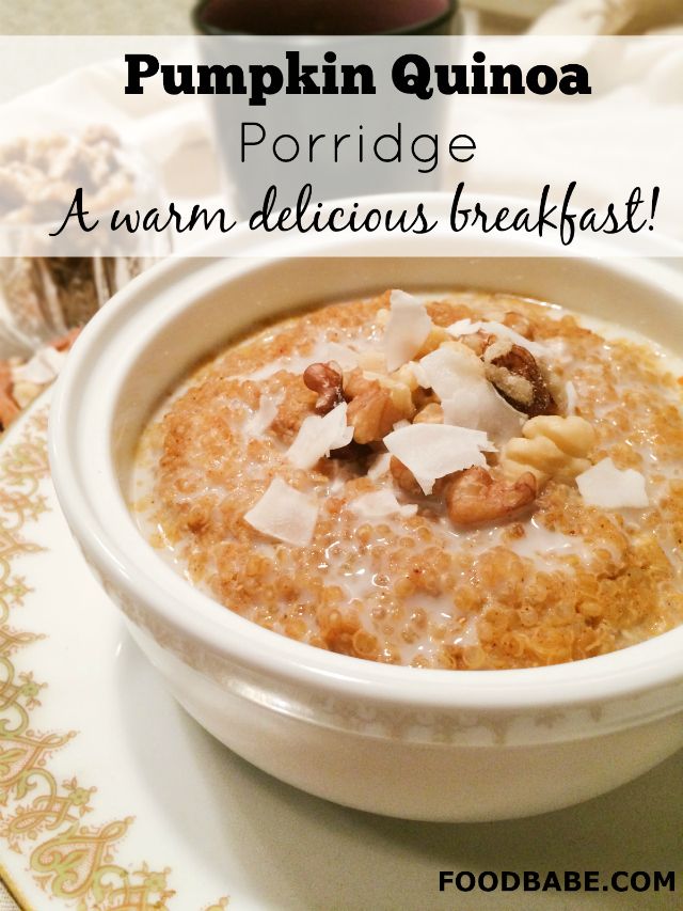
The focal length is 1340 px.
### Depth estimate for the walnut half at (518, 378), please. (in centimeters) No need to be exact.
26 cm

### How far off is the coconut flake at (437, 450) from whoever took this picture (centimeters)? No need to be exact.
25 cm

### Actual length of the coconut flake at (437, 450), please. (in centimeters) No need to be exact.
2 cm

